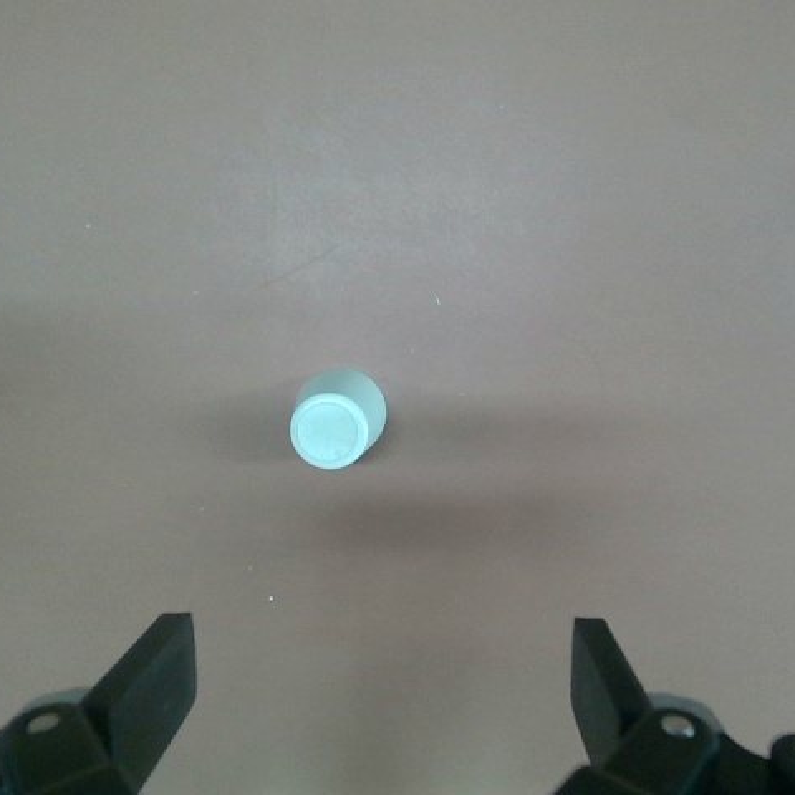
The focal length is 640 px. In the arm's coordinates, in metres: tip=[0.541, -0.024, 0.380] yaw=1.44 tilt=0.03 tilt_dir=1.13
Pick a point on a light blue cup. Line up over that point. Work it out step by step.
Light blue cup: pixel (338, 418)
Going straight down, the gripper lands at: (405, 415)
Offset right in the picture: about -0.046 m
Offset up in the picture: about 0.011 m
Picture right, in the arm's axes = (cos(yaw), sin(yaw)) = (cos(1.44), sin(1.44)) = (0.130, 0.991)
Picture up, in the arm's axes = (-sin(yaw), cos(yaw)) = (-0.991, 0.130)
Move = offset right * picture right + offset up * picture up = -0.046 * (0.130, 0.991) + 0.011 * (-0.991, 0.130) = (-0.017, -0.044) m
Goal = tip + move = (0.541, -0.024) + (-0.017, -0.044) = (0.524, -0.068) m
Length of the move = sqrt((-0.017)^2 + (-0.044)^2) = 0.047 m
Lined up to begin with (within 0.02 m)? 0.047 >= 0.02, so no
